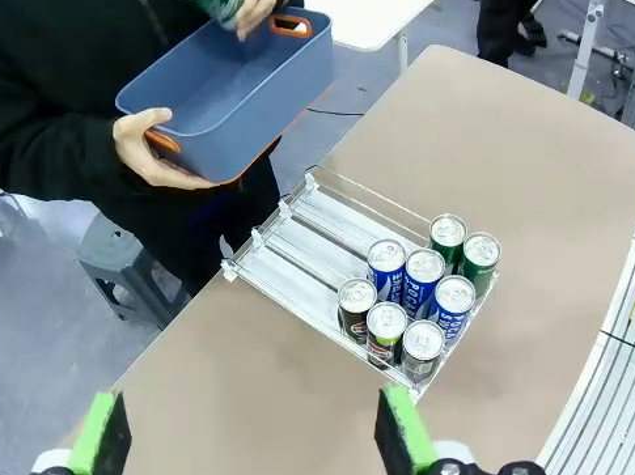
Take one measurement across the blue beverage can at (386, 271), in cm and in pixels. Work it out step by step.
True span ~ 4.5 cm
Opposite edges: (369, 271), (403, 271)
Span in pixels = 403 - 369 = 34 px
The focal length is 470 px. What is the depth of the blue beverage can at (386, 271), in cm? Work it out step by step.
Depth = focal length * true span / span in pixels = 470 * 4.5 / 34 = 62.2 cm
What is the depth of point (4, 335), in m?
1.929
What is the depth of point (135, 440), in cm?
68.3
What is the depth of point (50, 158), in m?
0.613
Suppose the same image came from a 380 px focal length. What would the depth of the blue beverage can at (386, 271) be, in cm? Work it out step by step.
Depth = focal length * true span / span in pixels = 380 * 4.5 / 34 = 50.3 cm
